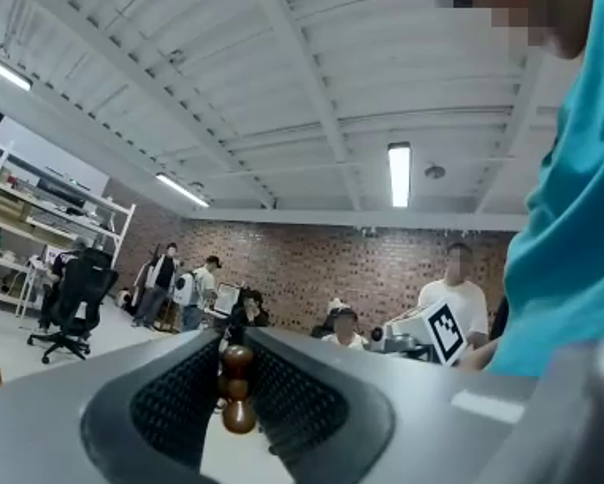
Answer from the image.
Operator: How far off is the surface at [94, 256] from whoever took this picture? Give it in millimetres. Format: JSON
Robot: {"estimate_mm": 1507}
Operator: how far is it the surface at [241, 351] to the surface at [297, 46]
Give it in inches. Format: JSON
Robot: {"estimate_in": 84}
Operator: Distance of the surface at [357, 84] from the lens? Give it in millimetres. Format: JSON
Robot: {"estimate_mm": 1991}
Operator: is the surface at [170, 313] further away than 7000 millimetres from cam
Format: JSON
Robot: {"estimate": false}
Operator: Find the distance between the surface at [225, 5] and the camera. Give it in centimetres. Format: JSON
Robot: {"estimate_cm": 131}
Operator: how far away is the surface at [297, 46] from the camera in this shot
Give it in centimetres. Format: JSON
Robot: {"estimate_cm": 155}
